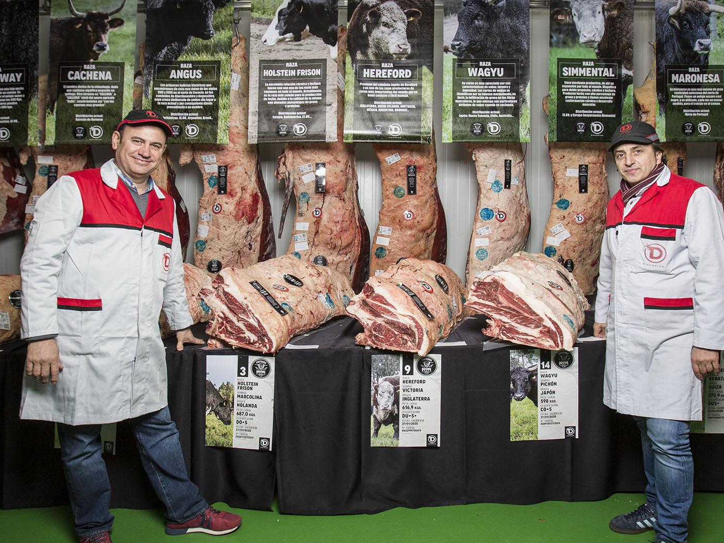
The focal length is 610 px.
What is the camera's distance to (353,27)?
4.29 m

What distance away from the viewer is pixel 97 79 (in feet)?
14.3

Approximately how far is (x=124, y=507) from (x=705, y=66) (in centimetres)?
471

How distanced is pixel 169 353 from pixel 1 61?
2.79m

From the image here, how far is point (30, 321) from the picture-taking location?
8.26 feet

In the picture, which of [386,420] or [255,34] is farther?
[255,34]

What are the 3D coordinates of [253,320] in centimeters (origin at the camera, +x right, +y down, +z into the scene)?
(-57, 25, 315)

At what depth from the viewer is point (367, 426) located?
3196 millimetres

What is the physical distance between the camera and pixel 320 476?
3188mm

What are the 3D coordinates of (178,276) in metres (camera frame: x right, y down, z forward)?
(-0.92, 0.03, 3.07)

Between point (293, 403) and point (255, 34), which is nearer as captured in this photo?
point (293, 403)

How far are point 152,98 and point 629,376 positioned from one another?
3577 millimetres

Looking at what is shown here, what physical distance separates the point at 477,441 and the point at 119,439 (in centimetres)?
193

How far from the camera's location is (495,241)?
14.9ft

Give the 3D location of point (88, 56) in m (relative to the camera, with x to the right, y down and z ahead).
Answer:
(-1.94, -1.53, 4.39)

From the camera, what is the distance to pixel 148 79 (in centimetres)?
438

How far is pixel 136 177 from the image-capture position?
2.79m

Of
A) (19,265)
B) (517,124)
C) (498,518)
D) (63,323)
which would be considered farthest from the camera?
(19,265)

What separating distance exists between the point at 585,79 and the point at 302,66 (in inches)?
78.6

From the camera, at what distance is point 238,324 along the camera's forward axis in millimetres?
3185

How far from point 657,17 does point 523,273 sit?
2.33m

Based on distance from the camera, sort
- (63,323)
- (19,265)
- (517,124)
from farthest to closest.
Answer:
1. (19,265)
2. (517,124)
3. (63,323)

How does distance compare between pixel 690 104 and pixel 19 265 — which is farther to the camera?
pixel 19 265
